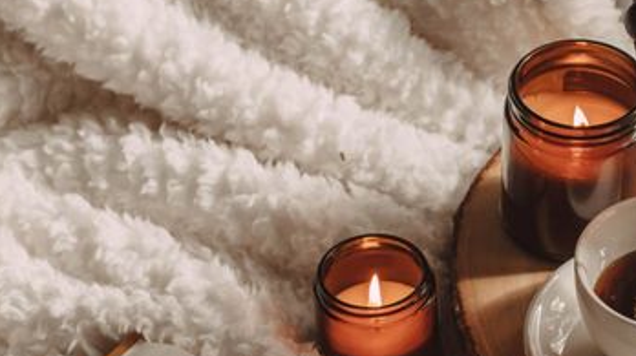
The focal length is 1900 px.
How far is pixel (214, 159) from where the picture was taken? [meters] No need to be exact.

about 1.02 meters

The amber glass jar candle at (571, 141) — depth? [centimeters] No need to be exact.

about 91 centimeters

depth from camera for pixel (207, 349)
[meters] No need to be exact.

about 0.94 meters

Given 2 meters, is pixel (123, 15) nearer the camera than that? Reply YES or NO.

YES

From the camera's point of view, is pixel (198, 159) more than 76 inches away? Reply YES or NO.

NO

